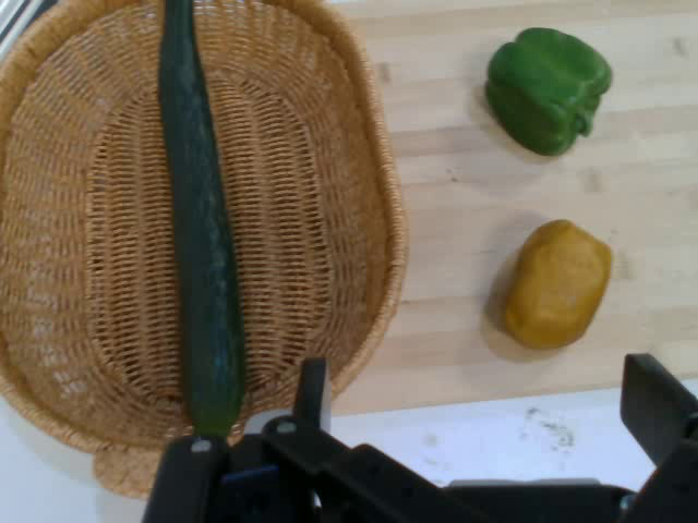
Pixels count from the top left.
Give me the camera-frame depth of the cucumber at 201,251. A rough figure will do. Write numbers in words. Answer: four hundred twenty-seven millimetres
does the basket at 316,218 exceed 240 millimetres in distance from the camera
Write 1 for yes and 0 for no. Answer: 1
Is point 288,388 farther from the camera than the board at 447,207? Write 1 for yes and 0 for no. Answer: 0
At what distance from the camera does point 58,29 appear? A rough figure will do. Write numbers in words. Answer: four hundred ninety-four millimetres
